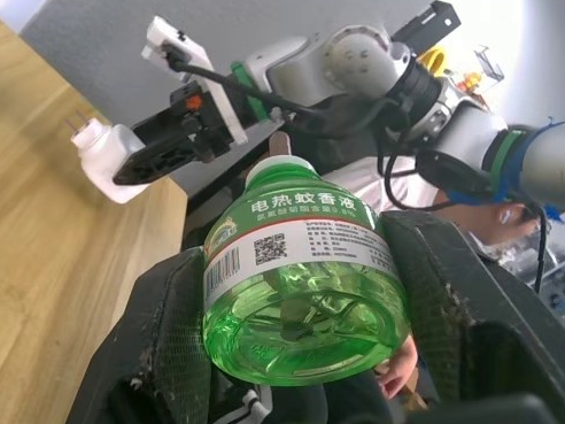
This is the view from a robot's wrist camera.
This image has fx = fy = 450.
(1) the depth at the surface at (454,268) (inches)?
Solution: The camera sees the surface at (454,268) at a depth of 3 inches.
(2) How far away from the viewer does the surface at (404,274) sit (inches)?
Solution: The distance between the lens and the surface at (404,274) is 3 inches.
(3) Is the surface at (130,192) less than 7 inches from the camera? Reply YES or NO.
Solution: NO
